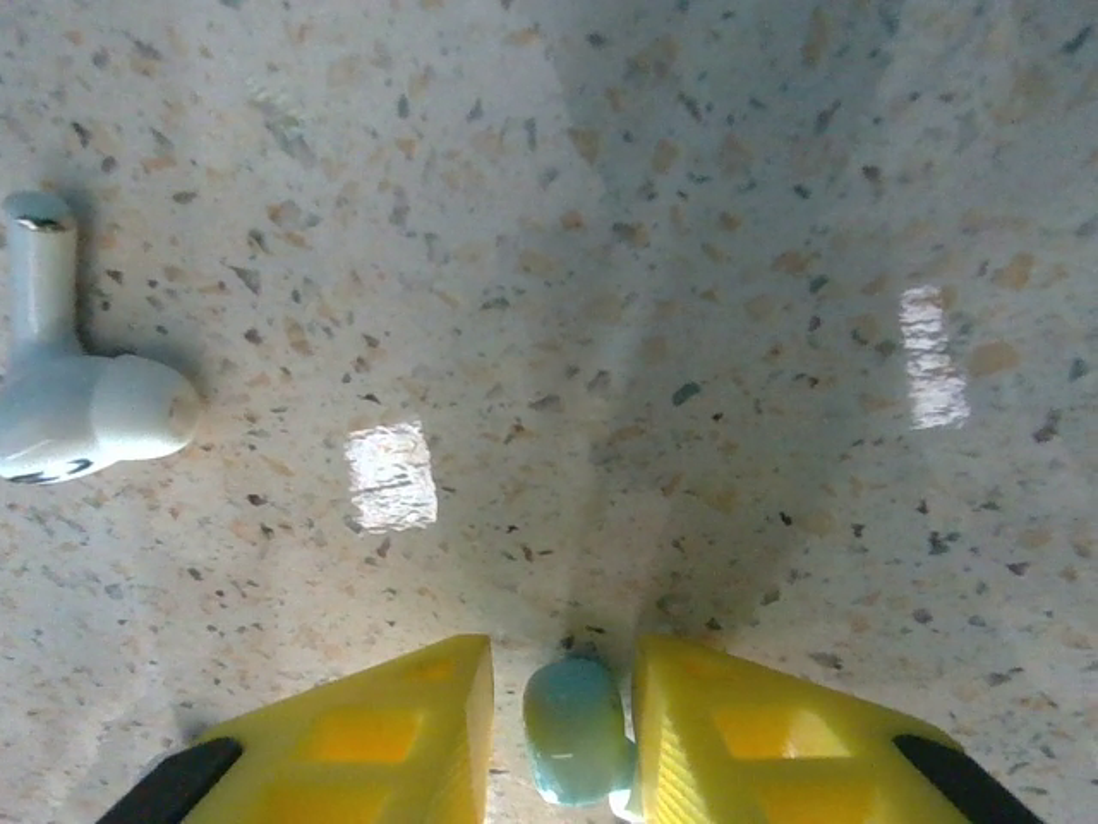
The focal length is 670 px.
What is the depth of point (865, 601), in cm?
8.2
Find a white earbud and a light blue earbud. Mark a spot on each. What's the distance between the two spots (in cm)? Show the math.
White earbud: at (78, 404), depth: about 7.4 cm
Light blue earbud: at (575, 730), depth: about 8.6 cm
Difference in the image plane: about 7.0 cm
Depth difference = 8.6 - 7.4 = 1.2 cm
Straight-line distance = sqrt(difference in the image plane^2 + depth difference^2) = sqrt(7.0^2 + 1.2^2) = 7.1 cm
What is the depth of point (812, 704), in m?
0.069
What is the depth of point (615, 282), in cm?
6.8
